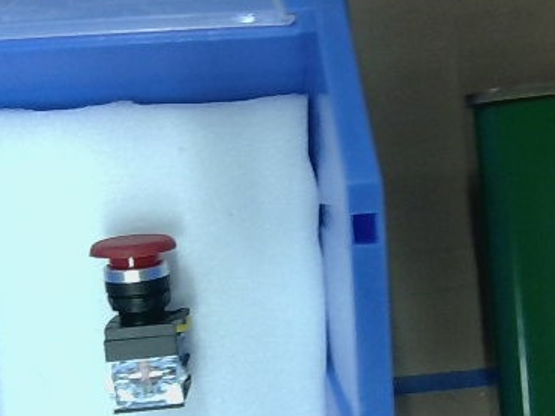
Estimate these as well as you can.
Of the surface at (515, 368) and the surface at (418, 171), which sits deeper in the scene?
The surface at (418, 171)
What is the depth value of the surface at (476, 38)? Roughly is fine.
360 millimeters
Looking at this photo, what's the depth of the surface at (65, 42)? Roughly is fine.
295 millimeters
